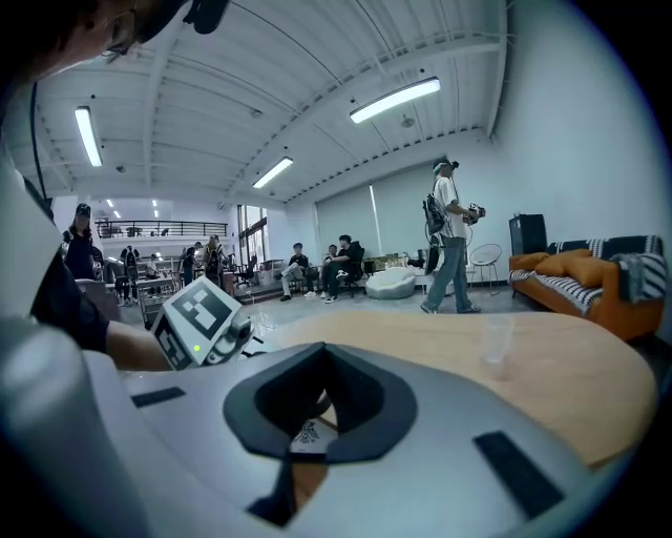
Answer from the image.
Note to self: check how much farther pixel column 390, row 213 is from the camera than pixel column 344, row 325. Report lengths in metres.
Roughly 2.64 meters.
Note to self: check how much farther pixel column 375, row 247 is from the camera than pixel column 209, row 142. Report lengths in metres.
Roughly 1.72 meters.
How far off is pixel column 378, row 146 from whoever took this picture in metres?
2.54 meters.
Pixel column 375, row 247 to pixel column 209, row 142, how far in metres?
Somewhere around 3.75 meters.
